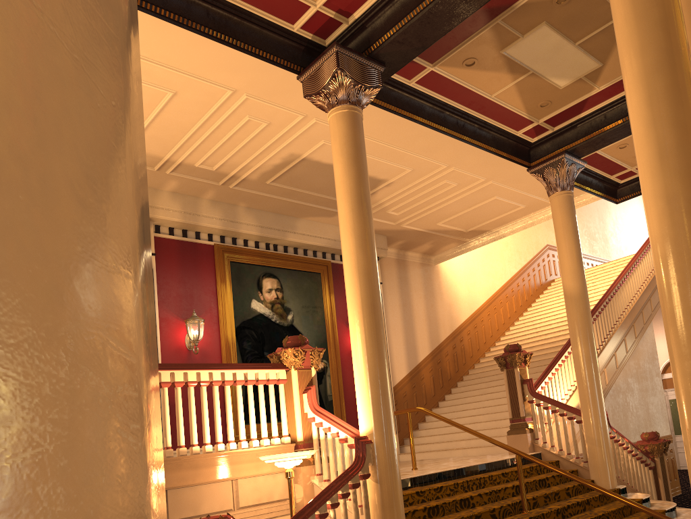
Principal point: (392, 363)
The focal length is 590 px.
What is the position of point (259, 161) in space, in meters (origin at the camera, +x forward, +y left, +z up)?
(8.72, 2.01, 3.01)

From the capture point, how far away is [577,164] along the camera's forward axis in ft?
29.4

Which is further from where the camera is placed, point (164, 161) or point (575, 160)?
point (575, 160)

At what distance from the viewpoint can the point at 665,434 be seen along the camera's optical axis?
520 inches

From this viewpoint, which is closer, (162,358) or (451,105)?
(451,105)

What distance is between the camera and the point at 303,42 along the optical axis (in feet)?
19.9

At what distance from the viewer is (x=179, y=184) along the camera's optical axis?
9.15 metres

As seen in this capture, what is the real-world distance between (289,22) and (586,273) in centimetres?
1345

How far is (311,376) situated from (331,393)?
15.7ft

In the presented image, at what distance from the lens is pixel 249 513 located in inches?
234

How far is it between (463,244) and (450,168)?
4.14m

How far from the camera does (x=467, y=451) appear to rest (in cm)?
1089

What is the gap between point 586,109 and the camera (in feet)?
26.7

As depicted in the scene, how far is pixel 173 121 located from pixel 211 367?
3624mm

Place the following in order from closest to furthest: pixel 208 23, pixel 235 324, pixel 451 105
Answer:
1. pixel 208 23
2. pixel 451 105
3. pixel 235 324

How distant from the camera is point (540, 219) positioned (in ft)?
40.6

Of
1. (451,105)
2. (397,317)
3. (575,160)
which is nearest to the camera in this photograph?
(451,105)

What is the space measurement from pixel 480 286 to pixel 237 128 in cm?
920

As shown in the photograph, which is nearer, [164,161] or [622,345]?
[164,161]

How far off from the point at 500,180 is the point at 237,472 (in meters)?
7.20

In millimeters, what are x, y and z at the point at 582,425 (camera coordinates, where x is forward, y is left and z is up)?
(8760, -2855, -913)

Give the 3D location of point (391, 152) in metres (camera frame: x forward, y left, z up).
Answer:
(8.94, 0.04, 3.22)

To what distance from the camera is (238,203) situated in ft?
33.0
